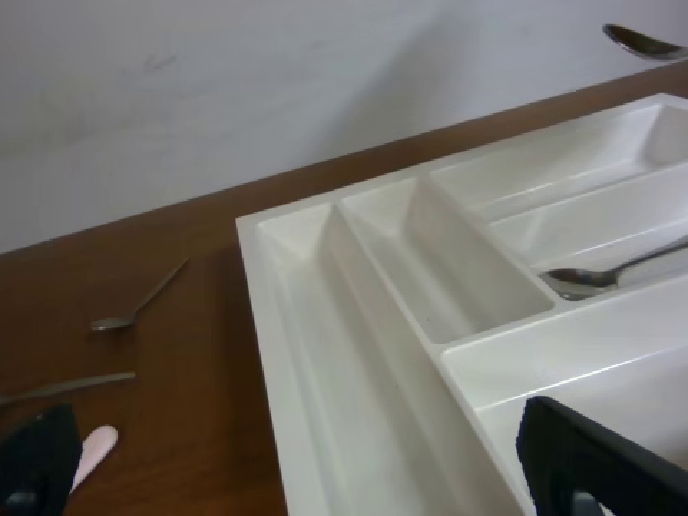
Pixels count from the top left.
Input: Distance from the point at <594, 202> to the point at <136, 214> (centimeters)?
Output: ~51.6 centimeters
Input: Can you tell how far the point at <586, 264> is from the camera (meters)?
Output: ~0.378 meters
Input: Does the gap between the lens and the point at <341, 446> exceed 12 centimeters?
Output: yes
